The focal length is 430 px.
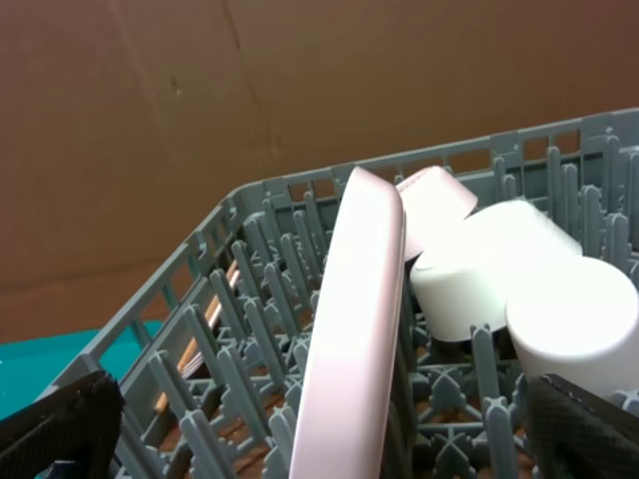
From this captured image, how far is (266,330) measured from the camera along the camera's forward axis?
1.150 ft

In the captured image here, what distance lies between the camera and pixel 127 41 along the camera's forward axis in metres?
0.552

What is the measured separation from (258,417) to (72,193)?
20.48 inches

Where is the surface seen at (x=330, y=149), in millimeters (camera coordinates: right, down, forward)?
(16, -122, 588)

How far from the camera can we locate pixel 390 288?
0.411 ft

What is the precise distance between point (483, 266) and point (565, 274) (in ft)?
0.186

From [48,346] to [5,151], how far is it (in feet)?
1.044

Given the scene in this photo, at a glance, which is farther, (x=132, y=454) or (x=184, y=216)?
(x=184, y=216)

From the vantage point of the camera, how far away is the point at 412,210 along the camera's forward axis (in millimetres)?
367

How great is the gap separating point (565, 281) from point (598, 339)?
0.112 feet

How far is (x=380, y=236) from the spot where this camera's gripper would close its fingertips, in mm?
54

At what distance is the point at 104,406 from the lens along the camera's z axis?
89 millimetres

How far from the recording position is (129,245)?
2.258ft

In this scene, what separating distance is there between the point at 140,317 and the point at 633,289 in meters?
0.334

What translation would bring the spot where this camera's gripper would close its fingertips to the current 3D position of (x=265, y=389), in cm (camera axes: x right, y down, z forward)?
(-4.4, 8.6, 25.4)

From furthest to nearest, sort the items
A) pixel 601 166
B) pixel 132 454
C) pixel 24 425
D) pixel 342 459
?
pixel 601 166, pixel 132 454, pixel 342 459, pixel 24 425

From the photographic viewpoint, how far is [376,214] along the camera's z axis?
13.7cm

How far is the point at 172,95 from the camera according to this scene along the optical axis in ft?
1.891

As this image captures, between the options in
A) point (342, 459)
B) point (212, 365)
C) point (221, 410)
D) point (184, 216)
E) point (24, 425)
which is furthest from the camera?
point (184, 216)

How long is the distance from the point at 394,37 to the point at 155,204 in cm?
41.0

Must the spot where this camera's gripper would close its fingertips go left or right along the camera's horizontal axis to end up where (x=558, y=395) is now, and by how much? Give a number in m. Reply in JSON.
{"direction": "right", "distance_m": 0.046}

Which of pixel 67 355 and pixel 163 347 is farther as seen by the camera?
pixel 67 355

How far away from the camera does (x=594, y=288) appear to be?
19.7 centimetres

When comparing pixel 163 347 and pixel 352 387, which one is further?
pixel 163 347

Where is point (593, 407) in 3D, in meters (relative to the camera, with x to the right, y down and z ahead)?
(0.047, 0.029, 0.074)

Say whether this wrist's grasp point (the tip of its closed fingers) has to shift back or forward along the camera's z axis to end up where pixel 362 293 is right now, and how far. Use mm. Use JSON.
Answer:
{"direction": "forward", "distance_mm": 25}

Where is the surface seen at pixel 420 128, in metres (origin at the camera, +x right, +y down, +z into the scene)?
(0.132, -0.146, 0.564)
